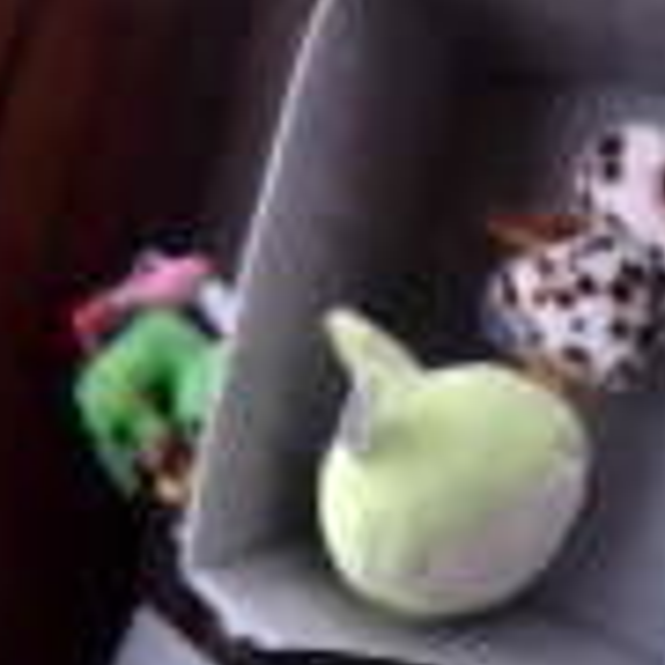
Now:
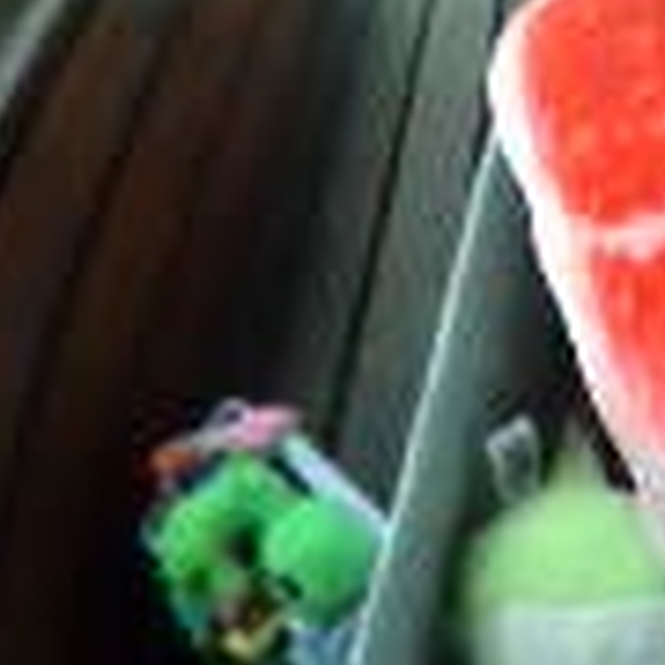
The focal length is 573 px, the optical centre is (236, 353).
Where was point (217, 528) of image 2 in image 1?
[136, 380]
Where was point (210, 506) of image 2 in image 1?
[126, 360]
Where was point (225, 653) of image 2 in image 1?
[154, 498]
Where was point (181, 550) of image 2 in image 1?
[104, 403]
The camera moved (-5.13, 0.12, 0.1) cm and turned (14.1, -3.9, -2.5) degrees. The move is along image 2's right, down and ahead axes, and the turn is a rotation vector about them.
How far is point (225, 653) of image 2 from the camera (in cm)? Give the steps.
In image 1: (154, 498)
Lens distortion: too large to triangulate
Estimated depth ≈ 70.3 cm
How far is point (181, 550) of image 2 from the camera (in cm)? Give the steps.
In image 1: (104, 403)
Lens distortion: too large to triangulate
Estimated depth ≈ 66.2 cm
